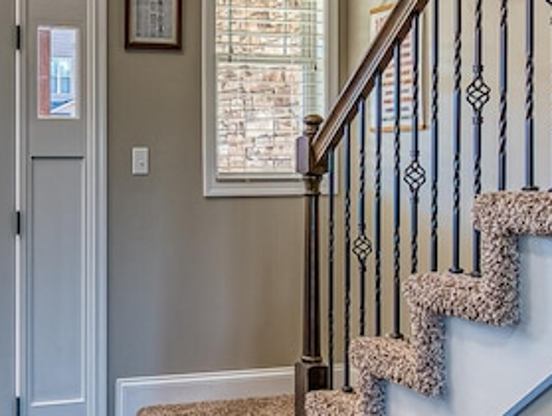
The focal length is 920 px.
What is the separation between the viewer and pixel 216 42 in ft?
13.3

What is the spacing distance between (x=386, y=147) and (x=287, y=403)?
3.89 ft

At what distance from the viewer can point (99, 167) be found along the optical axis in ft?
12.5

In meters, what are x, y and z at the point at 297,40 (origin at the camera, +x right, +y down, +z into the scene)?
(0.10, -0.77, 4.26)

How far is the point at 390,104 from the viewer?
12.8 feet

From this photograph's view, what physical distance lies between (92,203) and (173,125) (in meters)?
0.50

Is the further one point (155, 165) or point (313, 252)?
point (155, 165)

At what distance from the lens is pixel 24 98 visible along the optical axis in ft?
12.0

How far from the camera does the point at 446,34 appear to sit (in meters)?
3.67

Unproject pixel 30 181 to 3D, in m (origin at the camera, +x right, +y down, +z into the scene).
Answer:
(-1.01, -0.11, 3.70)

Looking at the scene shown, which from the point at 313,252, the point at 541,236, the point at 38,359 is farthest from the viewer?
the point at 38,359

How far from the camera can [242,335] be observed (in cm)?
416

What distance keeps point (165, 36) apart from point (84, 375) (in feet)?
4.88

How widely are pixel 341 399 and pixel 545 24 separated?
1.52 metres

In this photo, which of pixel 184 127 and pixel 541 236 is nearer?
pixel 541 236

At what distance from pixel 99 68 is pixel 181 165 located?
1.82ft

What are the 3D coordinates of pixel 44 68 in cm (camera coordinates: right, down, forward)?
(-96, -58, 371)

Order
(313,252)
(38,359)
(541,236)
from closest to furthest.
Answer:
(541,236) → (313,252) → (38,359)

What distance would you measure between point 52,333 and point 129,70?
1.16 m

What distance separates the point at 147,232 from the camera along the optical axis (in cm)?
394

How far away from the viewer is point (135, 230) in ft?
12.8

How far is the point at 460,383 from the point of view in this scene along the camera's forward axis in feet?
7.12

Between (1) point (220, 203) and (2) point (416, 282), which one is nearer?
(2) point (416, 282)
